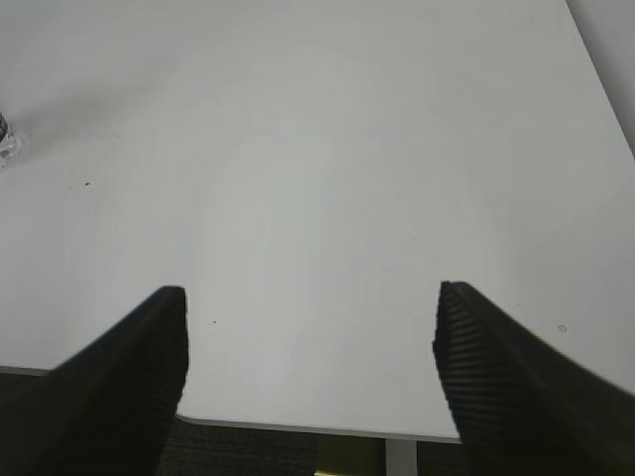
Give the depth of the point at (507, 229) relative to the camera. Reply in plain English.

The depth is 0.417 m.

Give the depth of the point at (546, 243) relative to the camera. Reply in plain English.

The depth is 0.410 m.

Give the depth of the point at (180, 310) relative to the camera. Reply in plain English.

The depth is 0.112 m.

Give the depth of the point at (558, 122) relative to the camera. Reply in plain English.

The depth is 0.498 m.

